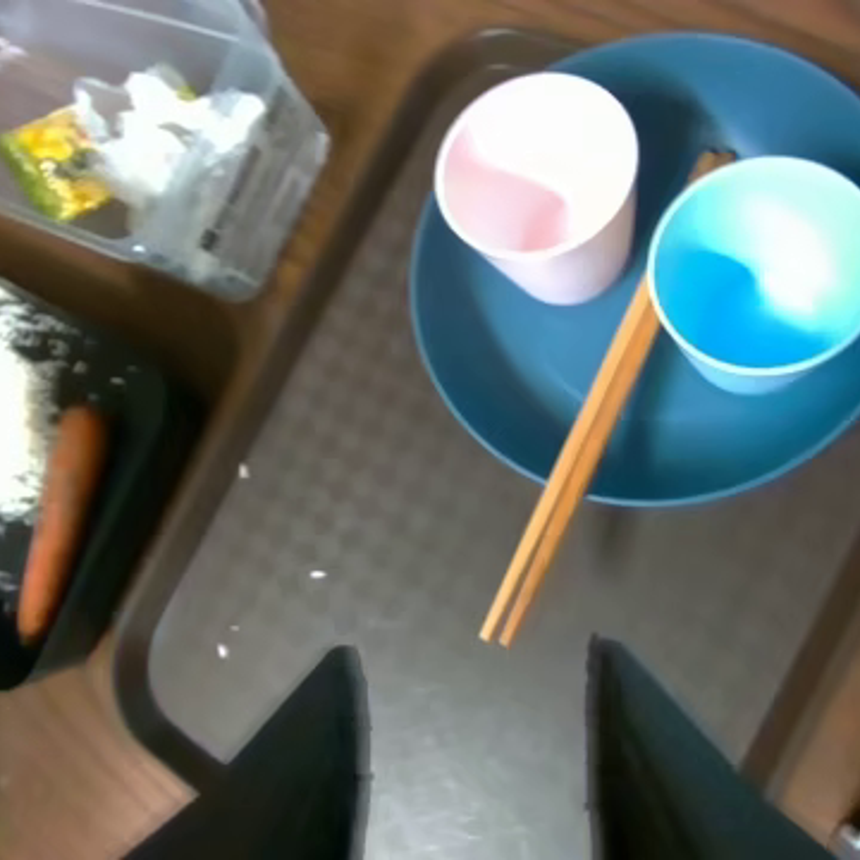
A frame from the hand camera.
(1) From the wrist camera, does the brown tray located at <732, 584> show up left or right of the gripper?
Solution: right
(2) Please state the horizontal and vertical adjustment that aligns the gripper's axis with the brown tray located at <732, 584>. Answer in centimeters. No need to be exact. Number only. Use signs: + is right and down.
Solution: (11, 12)
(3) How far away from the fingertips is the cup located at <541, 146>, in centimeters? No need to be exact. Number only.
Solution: 26
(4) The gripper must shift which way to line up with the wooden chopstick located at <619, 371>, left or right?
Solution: right
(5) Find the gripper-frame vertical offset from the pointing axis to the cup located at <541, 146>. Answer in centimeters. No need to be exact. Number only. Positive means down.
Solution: -4
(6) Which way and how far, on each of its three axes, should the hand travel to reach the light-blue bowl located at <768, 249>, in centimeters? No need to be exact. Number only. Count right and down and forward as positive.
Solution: (12, -1, 23)
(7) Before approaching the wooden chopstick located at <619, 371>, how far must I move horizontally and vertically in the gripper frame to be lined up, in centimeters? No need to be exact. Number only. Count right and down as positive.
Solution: (6, 4)
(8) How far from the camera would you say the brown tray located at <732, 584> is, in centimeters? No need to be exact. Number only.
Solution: 32
